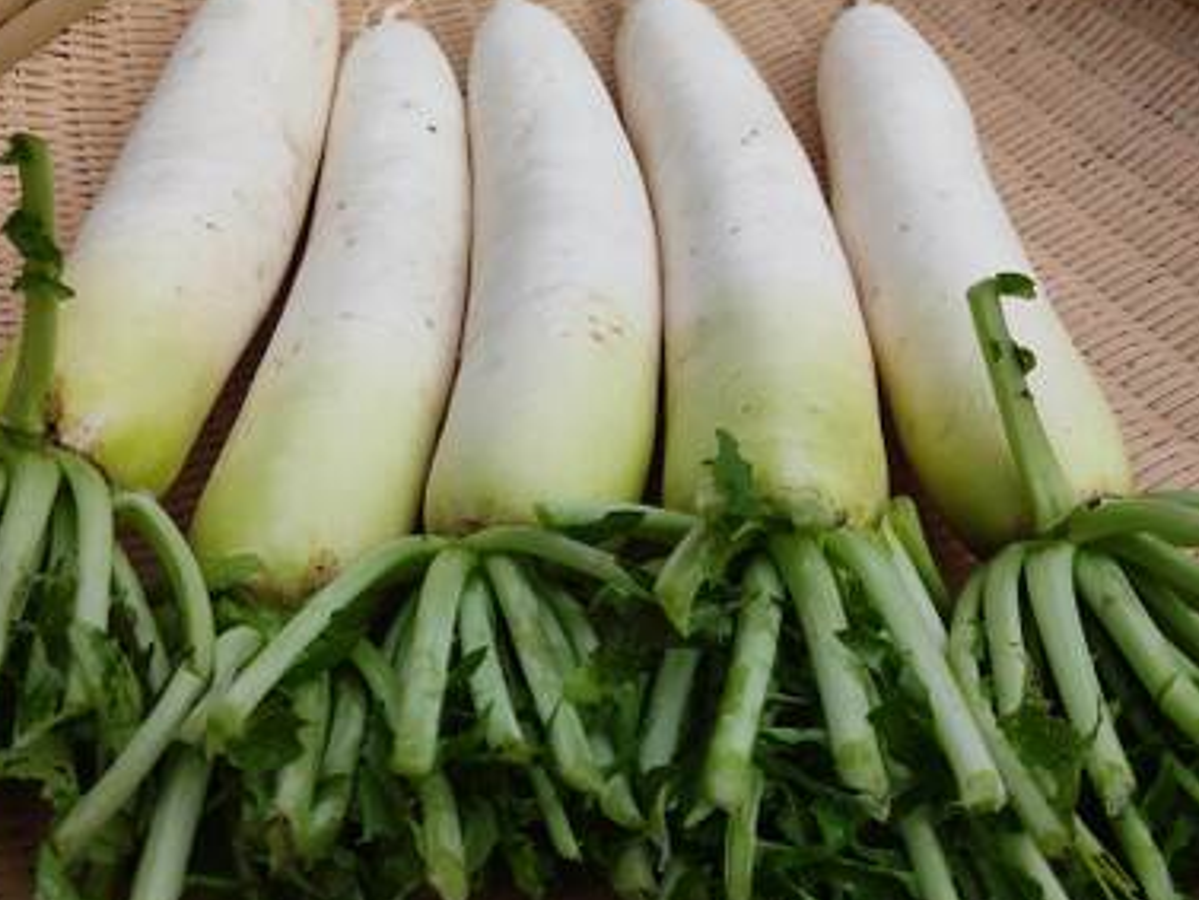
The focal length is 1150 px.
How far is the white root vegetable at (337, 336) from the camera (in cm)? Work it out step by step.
Edge pixels: (442, 47), (261, 592)
Actual size: about 21.8 cm
Size in the image = sqrt((442 - 261)^2 + (592 - 47)^2) = 574 px
Depth = focal length * actual size / size in the image = 1150 * 21.8 / 574 = 43.7 cm
